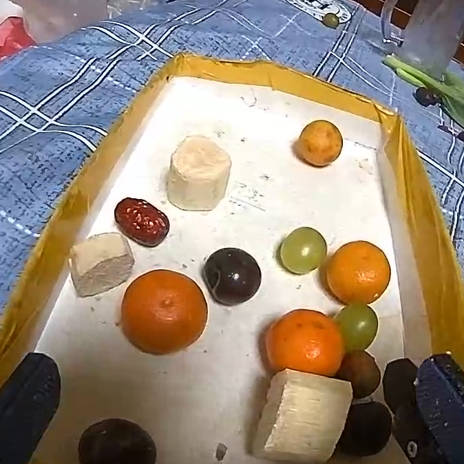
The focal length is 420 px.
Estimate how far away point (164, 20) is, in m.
0.38
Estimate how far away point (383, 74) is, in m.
0.48
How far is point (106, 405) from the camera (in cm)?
15.5
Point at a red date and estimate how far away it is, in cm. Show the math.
Position in the image: (142, 219)
Endpoints: (115, 206), (165, 237)
Apparent size = √((165 − 115)² + (237 − 206)²) = 59 px
Actual size ≈ 3.0 cm
Depth = focal length × actual size / apparent size = 420 × 3.0 / 59 = 21.4 cm
